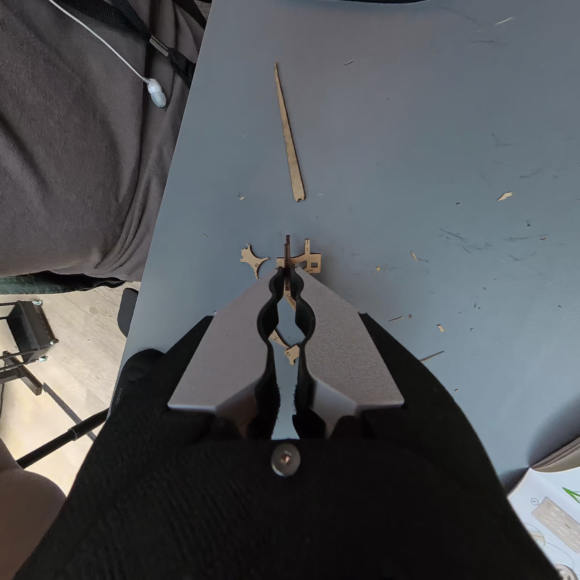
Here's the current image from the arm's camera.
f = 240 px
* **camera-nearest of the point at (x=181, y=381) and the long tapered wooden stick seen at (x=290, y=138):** the point at (x=181, y=381)
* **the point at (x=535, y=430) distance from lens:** 5.4 inches
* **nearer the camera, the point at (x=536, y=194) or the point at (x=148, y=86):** the point at (x=536, y=194)
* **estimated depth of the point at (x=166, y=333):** 9.9 inches
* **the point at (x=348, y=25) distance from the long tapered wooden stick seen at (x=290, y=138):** 3.0 inches
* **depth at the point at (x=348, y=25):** 6.4 inches
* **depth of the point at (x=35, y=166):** 7.0 inches
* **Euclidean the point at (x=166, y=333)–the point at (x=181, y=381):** 8.1 inches
